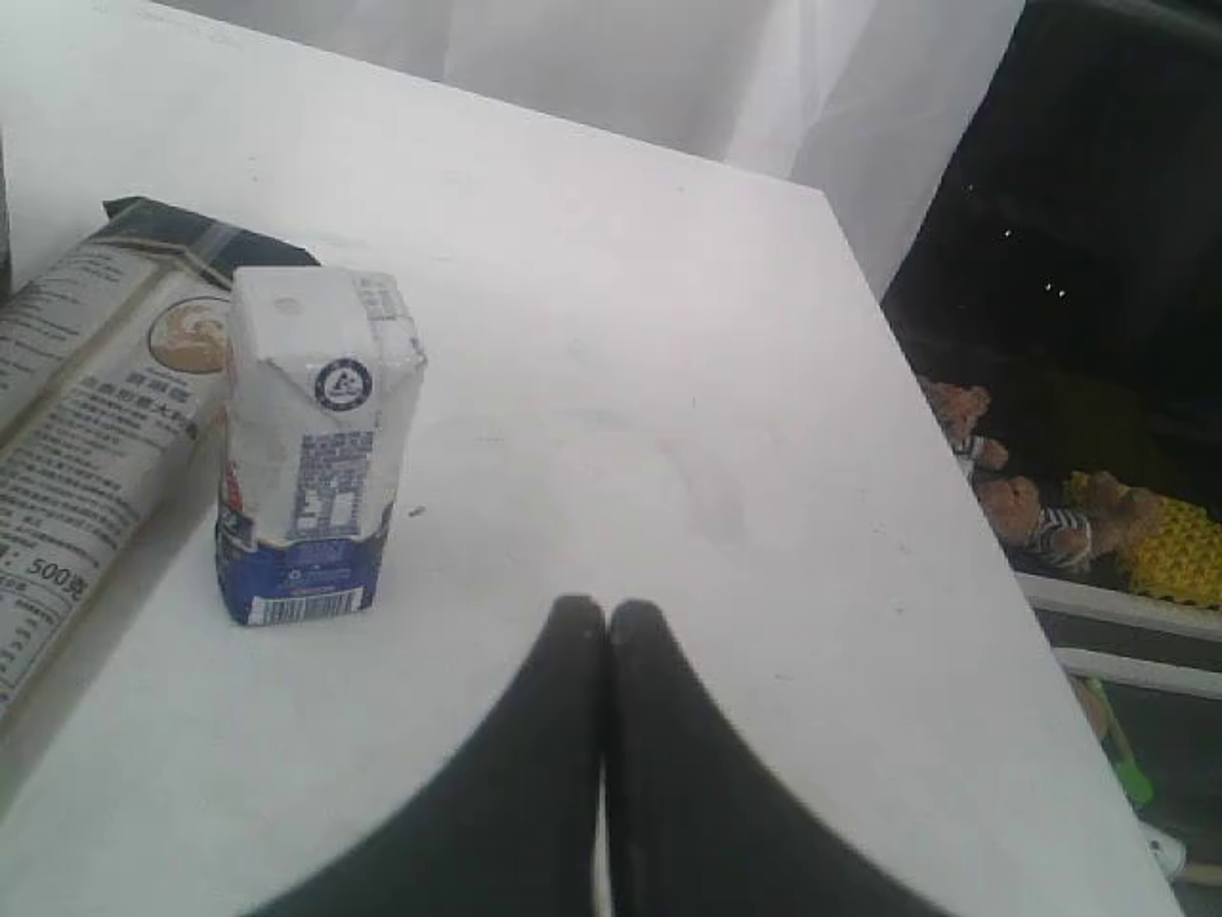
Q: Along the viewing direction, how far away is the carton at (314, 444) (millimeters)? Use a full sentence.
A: The estimated depth of the carton at (314, 444) from the camera is 248 mm.
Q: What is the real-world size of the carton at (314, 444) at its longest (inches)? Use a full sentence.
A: In real life, the carton at (314, 444) is about 4.3 in long.
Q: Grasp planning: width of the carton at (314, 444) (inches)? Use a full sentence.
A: The carton at (314, 444) measures 1.8 in across.
